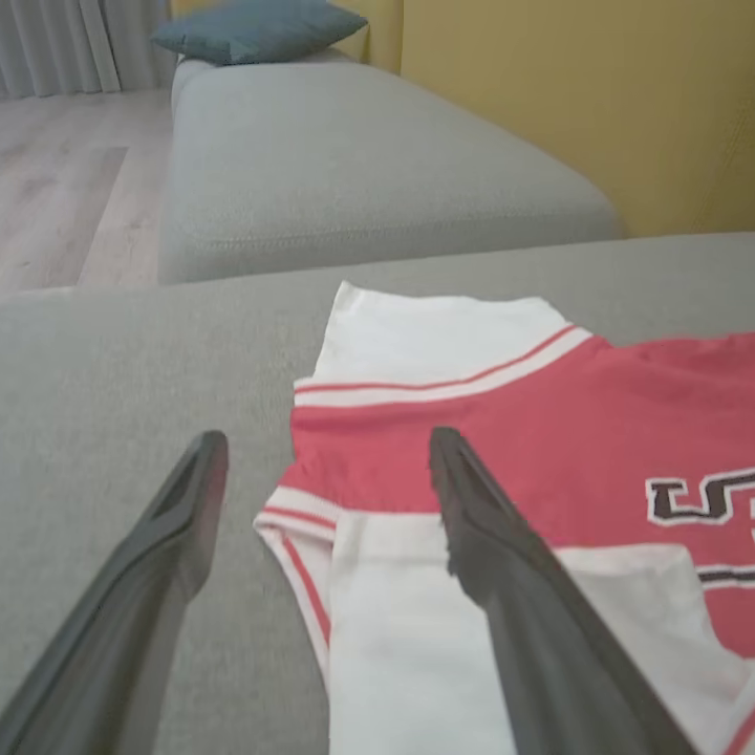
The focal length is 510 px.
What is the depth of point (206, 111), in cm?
91.3
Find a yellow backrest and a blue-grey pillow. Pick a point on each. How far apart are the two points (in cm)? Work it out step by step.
Yellow backrest: pixel (742, 111), depth ~ 51.1 cm
Blue-grey pillow: pixel (239, 33), depth ~ 135.4 cm
Gap in the image plane ~ 95.7 cm
Depth gap = 135.4 - 51.1 = 84.3 cm
Total distance = sqrt(gap in the image plane**2 + depth gap**2) = sqrt(95.7**2 + 84.3**2) = 127.5 cm
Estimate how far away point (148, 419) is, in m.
0.253
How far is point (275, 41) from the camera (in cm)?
137.7
